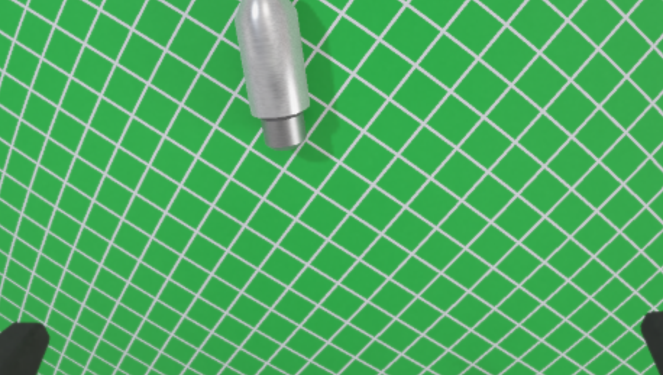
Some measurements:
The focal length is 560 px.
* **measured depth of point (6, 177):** 23 centimeters
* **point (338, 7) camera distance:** 19 centimeters
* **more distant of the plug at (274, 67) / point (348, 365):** point (348, 365)
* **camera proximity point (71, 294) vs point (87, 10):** point (87, 10)
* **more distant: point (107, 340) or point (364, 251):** point (107, 340)
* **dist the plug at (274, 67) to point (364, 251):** 9 centimeters
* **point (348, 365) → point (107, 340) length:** 13 centimeters
